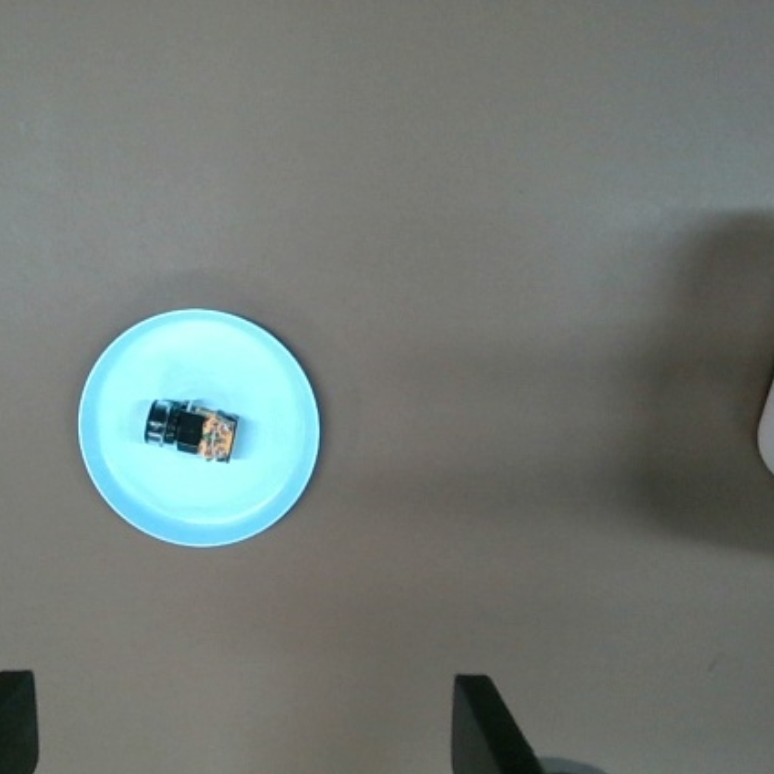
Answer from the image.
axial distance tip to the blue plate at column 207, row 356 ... 0.393 m.
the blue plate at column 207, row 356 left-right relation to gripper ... Left.
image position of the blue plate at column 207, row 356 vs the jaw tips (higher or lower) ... Higher.
